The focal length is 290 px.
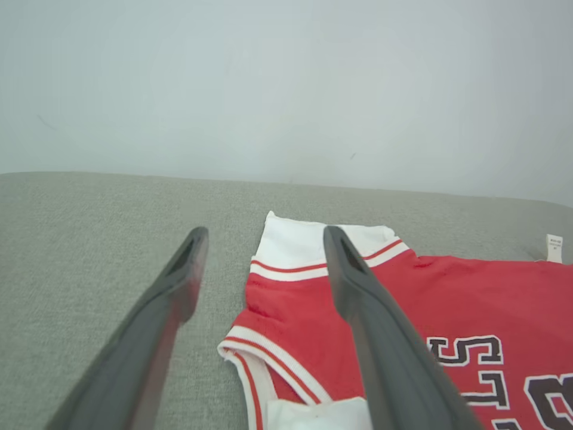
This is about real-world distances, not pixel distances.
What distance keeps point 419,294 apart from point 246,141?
1.290 feet

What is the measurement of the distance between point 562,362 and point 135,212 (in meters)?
0.397

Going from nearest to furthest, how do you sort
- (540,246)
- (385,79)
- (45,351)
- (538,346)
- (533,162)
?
1. (45,351)
2. (538,346)
3. (540,246)
4. (385,79)
5. (533,162)

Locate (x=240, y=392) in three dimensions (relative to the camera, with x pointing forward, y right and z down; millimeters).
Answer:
(177, -28, 107)

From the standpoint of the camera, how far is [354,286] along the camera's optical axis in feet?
0.270

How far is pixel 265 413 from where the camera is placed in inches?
6.67

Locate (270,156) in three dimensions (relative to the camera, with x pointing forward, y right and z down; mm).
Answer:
(562, -32, -114)

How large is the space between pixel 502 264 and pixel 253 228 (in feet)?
0.868

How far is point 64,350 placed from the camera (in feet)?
0.570

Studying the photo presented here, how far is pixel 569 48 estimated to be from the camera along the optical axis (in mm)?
551

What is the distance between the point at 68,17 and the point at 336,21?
407 millimetres

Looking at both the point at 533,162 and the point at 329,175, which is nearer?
the point at 329,175

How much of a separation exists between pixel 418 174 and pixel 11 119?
777mm

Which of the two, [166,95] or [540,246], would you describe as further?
[166,95]

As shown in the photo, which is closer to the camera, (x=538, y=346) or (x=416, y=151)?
(x=538, y=346)

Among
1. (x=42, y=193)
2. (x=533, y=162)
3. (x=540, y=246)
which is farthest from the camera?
(x=533, y=162)

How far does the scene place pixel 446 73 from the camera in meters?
0.538

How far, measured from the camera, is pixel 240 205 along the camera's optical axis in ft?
1.147

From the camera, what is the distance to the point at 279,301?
0.222m

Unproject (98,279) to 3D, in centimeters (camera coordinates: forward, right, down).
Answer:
(22.1, -14.9, 5.2)

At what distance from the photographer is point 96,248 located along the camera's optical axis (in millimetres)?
249

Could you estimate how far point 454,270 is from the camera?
0.288 metres

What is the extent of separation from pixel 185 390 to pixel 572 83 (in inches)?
33.18
